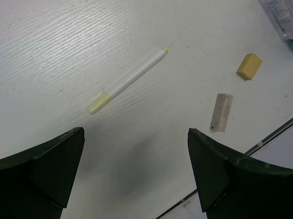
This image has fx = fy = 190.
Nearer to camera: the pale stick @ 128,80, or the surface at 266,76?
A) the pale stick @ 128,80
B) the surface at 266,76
A) the pale stick @ 128,80
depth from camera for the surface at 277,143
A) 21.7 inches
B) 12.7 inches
B) 12.7 inches
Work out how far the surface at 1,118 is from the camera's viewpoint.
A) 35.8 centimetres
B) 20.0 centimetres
B) 20.0 centimetres
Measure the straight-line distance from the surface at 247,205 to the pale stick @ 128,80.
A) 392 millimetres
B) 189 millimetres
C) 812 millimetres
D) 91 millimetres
B) 189 millimetres
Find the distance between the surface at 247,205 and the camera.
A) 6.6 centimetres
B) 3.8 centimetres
A) 6.6 centimetres
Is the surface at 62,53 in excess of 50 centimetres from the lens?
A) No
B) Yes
A) No
